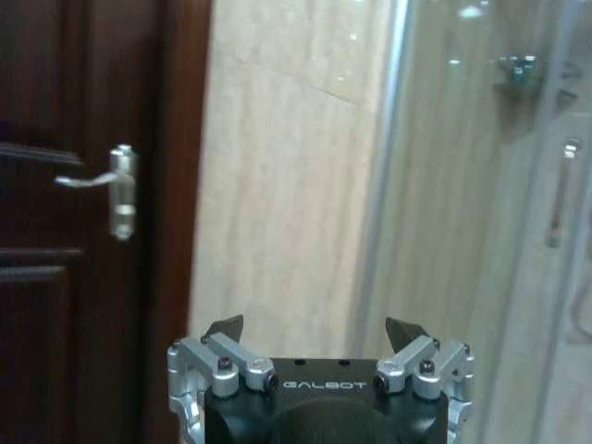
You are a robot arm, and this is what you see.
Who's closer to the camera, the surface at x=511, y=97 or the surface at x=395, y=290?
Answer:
the surface at x=395, y=290
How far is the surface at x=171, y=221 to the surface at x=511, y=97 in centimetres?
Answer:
139.2 centimeters
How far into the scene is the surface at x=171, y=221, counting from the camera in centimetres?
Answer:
63.4 centimeters
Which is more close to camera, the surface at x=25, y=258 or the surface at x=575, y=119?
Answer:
the surface at x=25, y=258
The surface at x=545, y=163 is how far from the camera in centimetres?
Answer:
123.4 centimeters
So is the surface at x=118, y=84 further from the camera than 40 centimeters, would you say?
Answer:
yes
